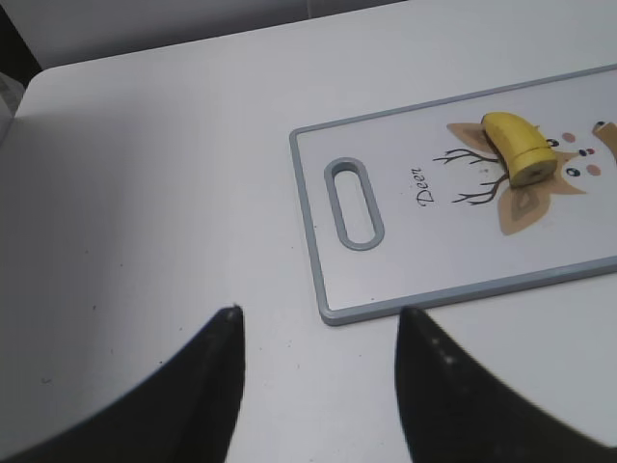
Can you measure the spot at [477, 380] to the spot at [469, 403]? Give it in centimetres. roughly 0.8 cm
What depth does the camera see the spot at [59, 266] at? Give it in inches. About 16.6 in from the camera.
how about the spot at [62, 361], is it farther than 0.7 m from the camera No
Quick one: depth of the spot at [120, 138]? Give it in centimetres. That's 52.4 cm.
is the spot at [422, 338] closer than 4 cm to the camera No
